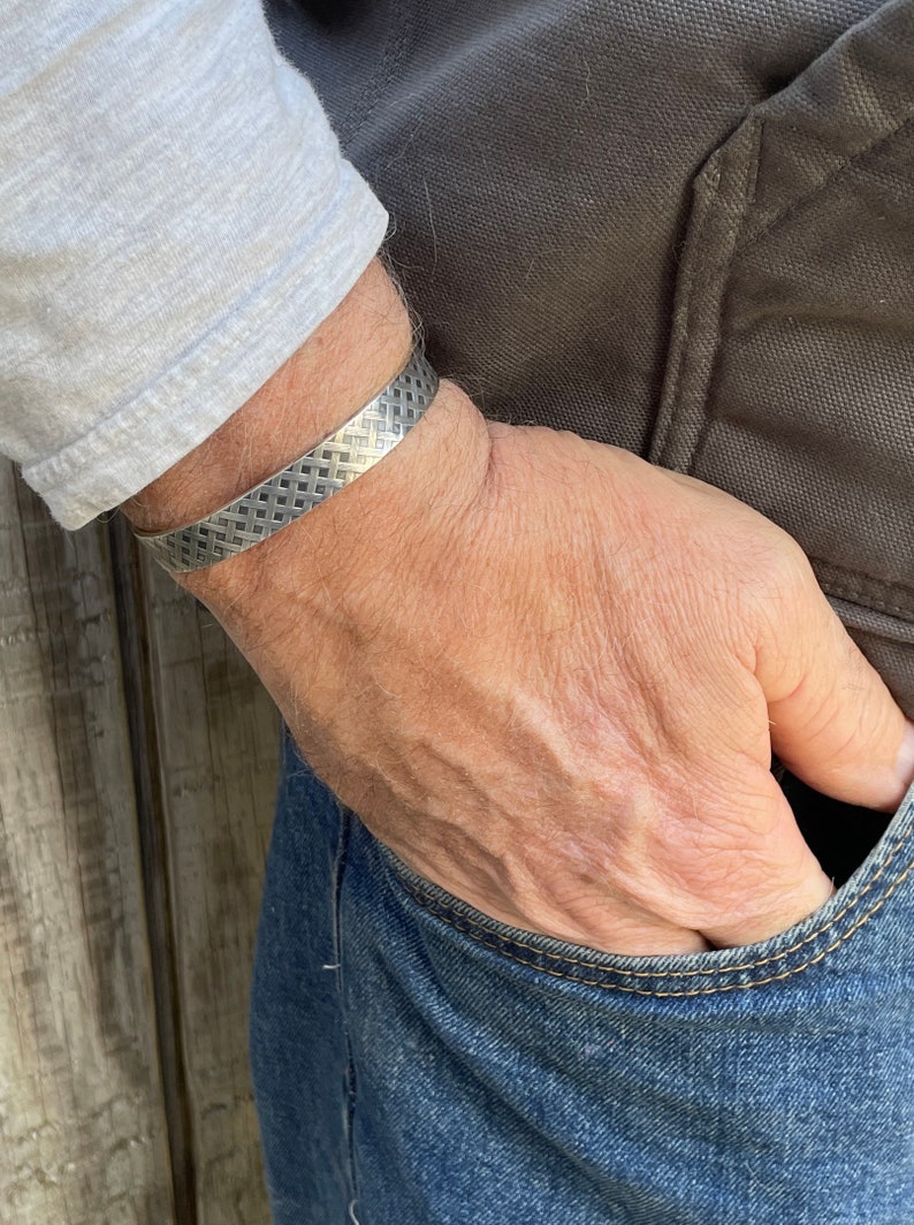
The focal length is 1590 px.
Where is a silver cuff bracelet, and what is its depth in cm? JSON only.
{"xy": [301, 477], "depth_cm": 30.5}
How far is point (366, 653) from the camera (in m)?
0.321
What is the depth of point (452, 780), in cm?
33.3
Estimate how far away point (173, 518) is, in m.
0.315
